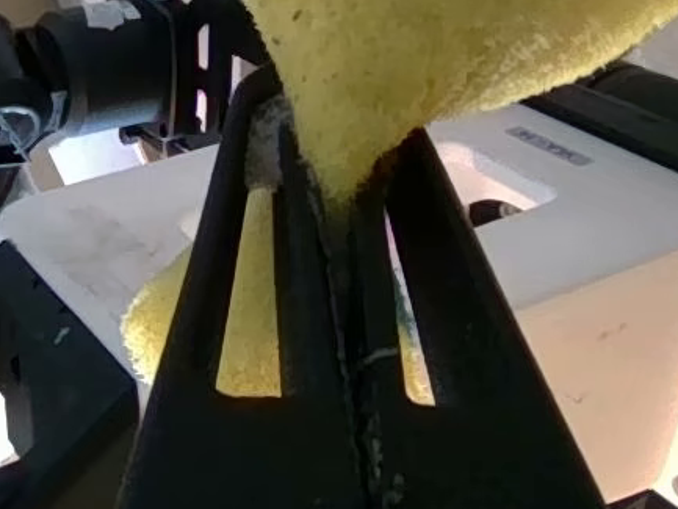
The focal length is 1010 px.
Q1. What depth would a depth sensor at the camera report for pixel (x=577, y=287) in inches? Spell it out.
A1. fourteen inches

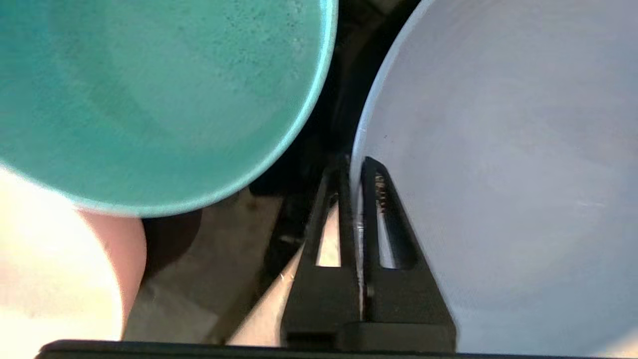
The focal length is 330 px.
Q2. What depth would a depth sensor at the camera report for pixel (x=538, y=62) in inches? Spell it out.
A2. six inches

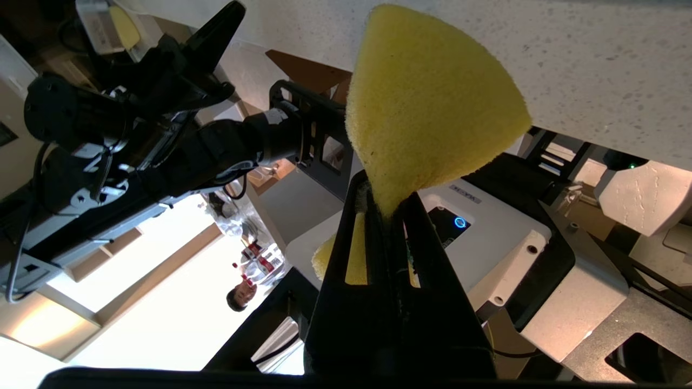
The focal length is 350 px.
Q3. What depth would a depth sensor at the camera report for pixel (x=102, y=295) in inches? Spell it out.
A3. one hundred thirty-six inches

